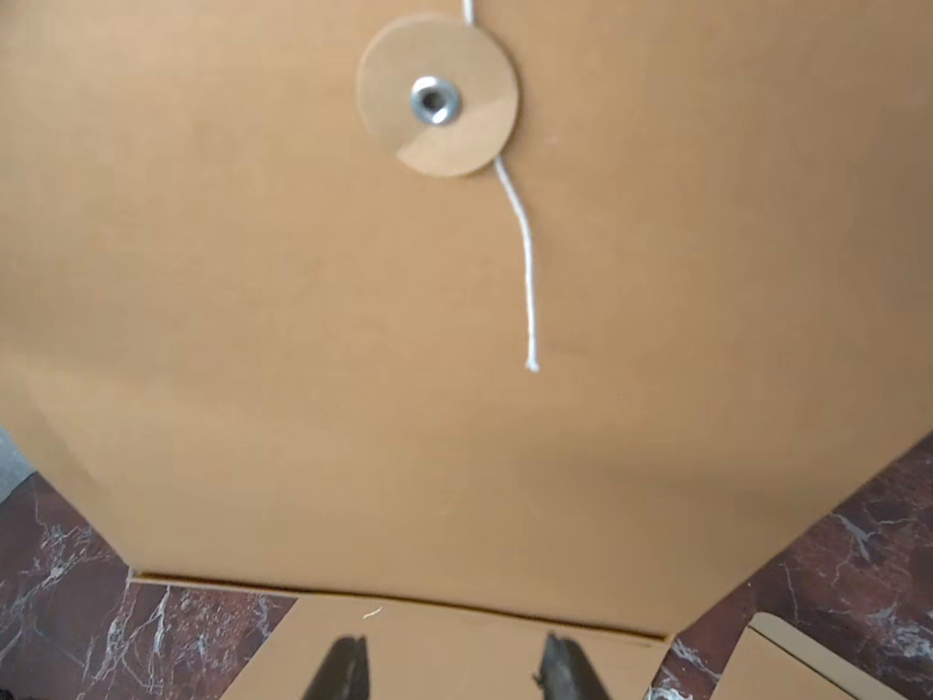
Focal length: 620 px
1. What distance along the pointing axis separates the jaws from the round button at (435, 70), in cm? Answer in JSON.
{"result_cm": 3.2}
